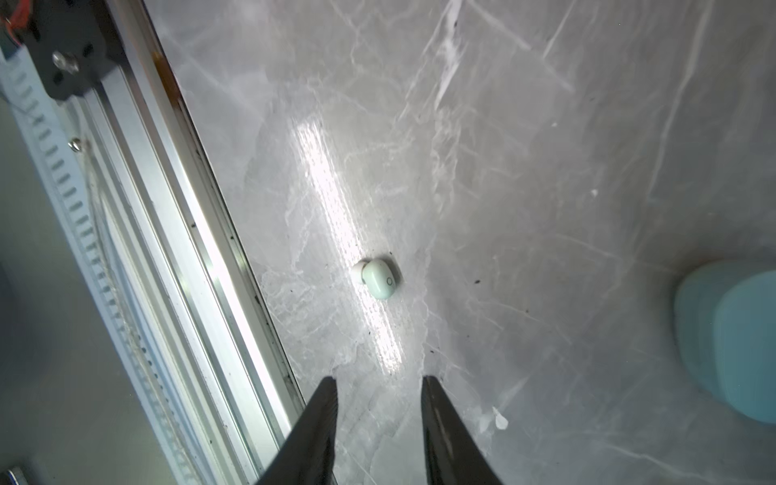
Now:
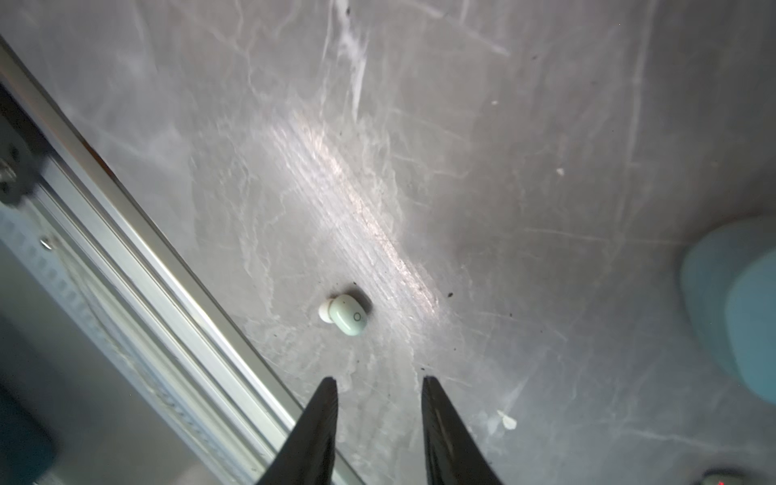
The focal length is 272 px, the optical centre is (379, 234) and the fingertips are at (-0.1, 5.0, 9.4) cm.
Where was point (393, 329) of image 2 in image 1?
[415, 305]
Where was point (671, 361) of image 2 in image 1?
[655, 380]
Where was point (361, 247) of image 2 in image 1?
[407, 219]
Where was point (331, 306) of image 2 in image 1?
[364, 268]
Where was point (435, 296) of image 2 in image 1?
[463, 280]
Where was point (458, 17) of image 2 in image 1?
[541, 53]
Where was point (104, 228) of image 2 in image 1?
[145, 146]
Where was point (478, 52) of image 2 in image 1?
[550, 84]
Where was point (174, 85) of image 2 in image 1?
[279, 37]
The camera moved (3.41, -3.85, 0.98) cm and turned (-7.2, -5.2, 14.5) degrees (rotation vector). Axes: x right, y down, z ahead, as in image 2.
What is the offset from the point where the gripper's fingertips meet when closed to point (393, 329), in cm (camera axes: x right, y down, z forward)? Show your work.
Match in image 1: (415, 305)
Lens distortion: small
With the camera's turn undone = (415, 305) rotated by (7.2, 5.2, -14.5) degrees = (452, 257)
Shift in y = 257 - 329 = -72 px
Pixels from centre = 257 - 234 = 23 px
Depth = (focal length * move down - pixels from centre * move ahead) / shift = (272 * (-3.85) - 23 * 0.98) / (-72) = (-1047.2 - 22.54) / (-72) = -1069.74 / (-72) = 14.9 cm
Right of the camera ≈ 0.8 cm
Down from the camera ≈ 4.9 cm
Offset = (right, down, depth) - fingertips = (0.8, 4.9, 14.9) - (-0.1, 5.0, 9.4) = (0.9, -0.1, 5.5) cm
Between the fingers? no
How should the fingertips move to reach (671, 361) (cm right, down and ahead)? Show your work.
Match in image 1: (655, 380)
Lens distortion: small
With the camera's turn undone = (655, 380) rotated by (7.2, 5.2, -14.5) degrees = (722, 272)
Shift in y = 272 - 361 = -89 px
Pixels from centre = 272 - 234 = 38 px
Depth = (focal length * move down - pixels from centre * move ahead) / shift = (272 * (-3.85) - 38 * 0.98) / (-89) = (-1047.2 - 37.24) / (-89) = -1084.44 / (-89) = 12.2 cm
Right of the camera ≈ 13.1 cm
Down from the camera ≈ 5.4 cm
Offset = (right, down, depth) - fingertips = (13.1, 5.4, 12.2) - (-0.1, 5.0, 9.4) = (13.2, 0.4, 2.8) cm
Between the fingers? no
